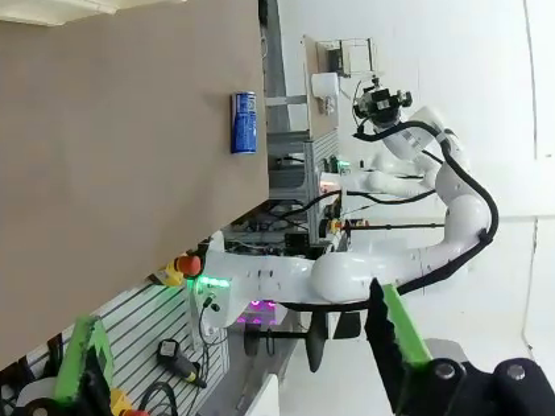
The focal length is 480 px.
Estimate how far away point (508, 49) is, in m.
3.64
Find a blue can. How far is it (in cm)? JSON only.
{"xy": [244, 102], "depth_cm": 101.5}
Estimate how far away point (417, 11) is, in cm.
392.7
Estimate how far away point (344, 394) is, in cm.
381.6
